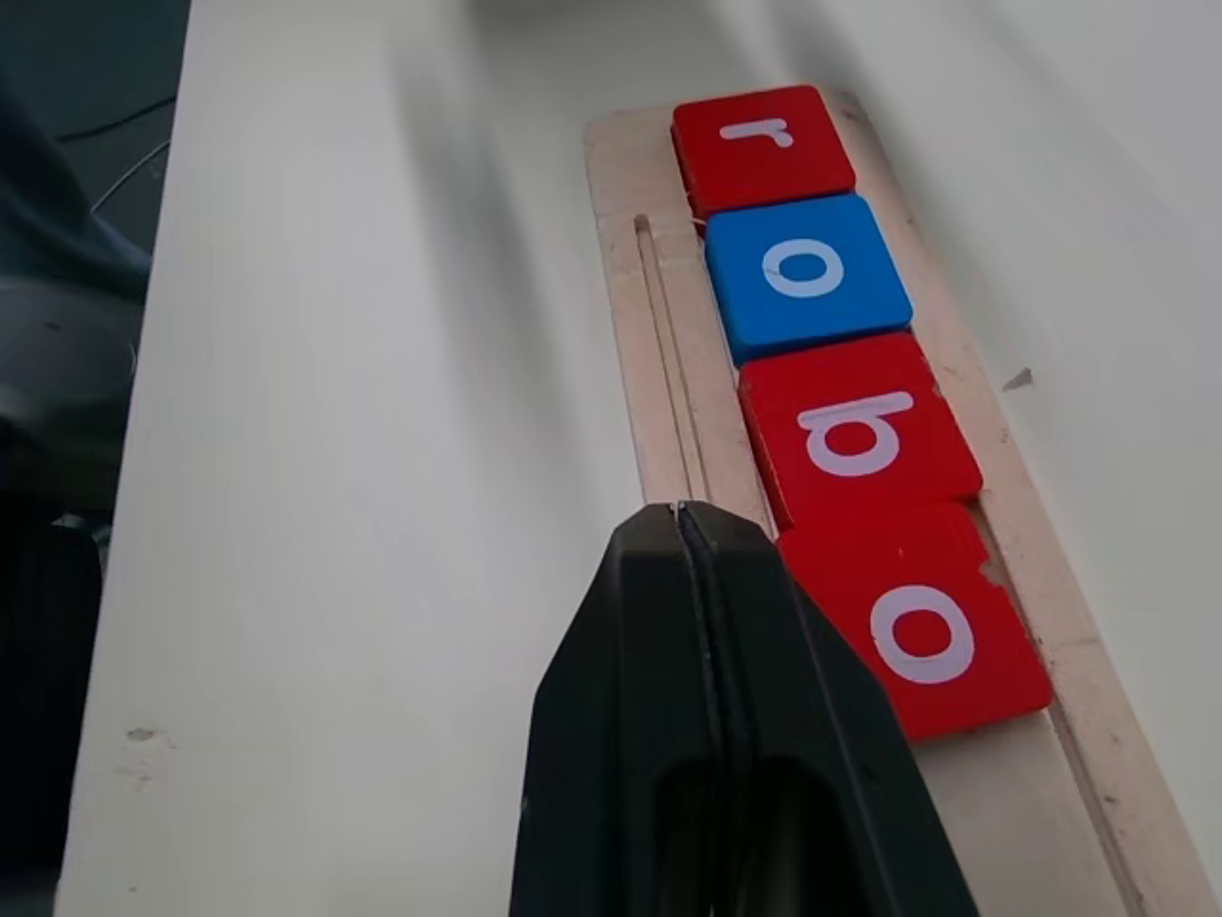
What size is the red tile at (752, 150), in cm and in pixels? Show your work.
Actual size ≈ 3.1 cm
Edge pixels: (680, 164), (838, 134)
Apparent size = √((838 − 680)² + (164 − 134)²) = 161 px
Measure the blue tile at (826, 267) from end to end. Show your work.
Actual size ≈ 3.1 cm
Edge pixels: (716, 292), (889, 253)
Apparent size = √((889 − 716)² + (292 − 253)²) = 177 px
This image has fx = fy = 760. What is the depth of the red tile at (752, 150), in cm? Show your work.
Depth = focal length × actual size ÷ apparent size = 760 × 3.1 ÷ 161 = 14.6 cm
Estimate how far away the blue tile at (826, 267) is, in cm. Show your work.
Depth = focal length × actual size ÷ apparent size = 760 × 3.1 ÷ 177 = 13.3 cm
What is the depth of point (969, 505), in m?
0.116
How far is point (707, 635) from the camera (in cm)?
6.8
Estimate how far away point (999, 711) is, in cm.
9.9
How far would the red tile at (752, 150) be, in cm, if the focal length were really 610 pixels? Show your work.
Depth = focal length × actual size ÷ apparent size = 610 × 3.1 ÷ 161 = 11.7 cm
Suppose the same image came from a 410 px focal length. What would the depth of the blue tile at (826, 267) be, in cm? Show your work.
Depth = focal length × actual size ÷ apparent size = 410 × 3.1 ÷ 177 = 7.2 cm
